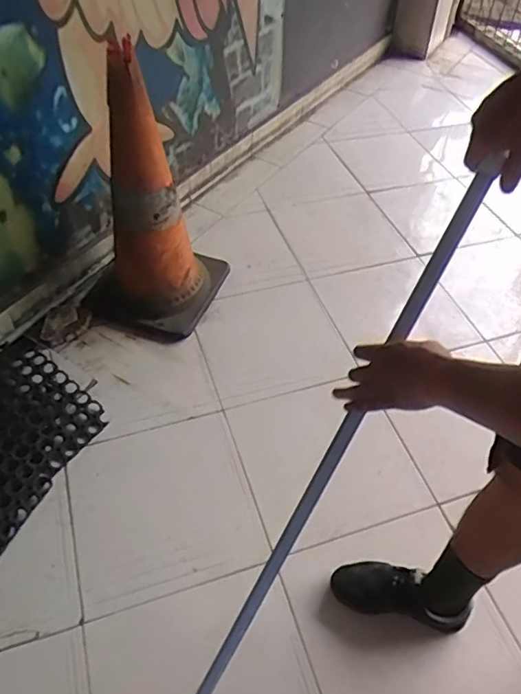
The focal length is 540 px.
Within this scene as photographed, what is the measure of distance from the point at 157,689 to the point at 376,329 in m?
1.15

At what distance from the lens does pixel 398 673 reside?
1047mm

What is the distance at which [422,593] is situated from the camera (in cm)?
105.5

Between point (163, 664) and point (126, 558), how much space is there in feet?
0.74

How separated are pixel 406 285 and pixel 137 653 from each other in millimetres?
1347

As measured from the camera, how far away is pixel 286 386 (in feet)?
5.03

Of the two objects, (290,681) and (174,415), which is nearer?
(290,681)

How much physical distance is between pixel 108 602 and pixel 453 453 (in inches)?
34.57

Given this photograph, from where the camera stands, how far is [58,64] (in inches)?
49.41

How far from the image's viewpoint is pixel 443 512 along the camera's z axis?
4.246 ft

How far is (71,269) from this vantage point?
174.3 centimetres

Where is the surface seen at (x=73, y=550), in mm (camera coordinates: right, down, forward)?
(-413, 448, 1185)

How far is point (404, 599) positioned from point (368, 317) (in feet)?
2.99

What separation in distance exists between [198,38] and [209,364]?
103.9 cm

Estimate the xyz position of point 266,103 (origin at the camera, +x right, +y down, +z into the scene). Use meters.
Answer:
(0.025, -1.029, 2.269)

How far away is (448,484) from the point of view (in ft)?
4.35

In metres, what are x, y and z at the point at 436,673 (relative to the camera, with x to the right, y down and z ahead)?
(0.342, 0.635, 1.047)

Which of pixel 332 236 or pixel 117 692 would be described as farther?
pixel 332 236

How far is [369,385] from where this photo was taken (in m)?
0.68

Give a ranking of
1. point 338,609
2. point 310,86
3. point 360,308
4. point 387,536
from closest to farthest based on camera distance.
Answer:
point 338,609 → point 387,536 → point 360,308 → point 310,86

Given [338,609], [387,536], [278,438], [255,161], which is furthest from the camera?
[255,161]

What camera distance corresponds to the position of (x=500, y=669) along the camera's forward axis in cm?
105.6

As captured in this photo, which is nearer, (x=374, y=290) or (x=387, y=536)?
(x=387, y=536)
